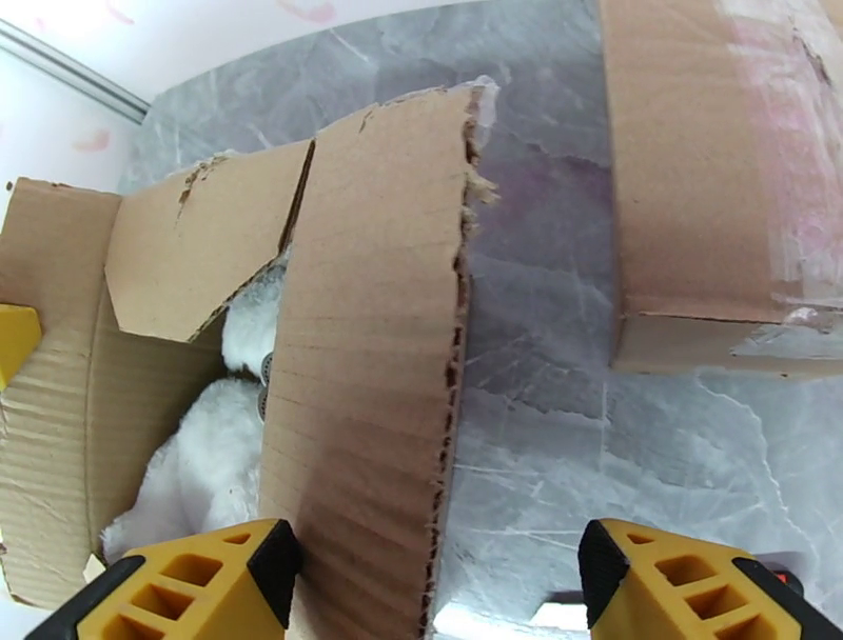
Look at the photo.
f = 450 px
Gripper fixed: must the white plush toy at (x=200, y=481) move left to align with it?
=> No
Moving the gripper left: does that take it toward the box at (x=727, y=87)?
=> No
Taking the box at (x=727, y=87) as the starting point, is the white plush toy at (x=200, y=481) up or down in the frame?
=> Down
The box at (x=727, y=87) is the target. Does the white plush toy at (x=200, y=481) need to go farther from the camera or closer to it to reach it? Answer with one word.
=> Closer
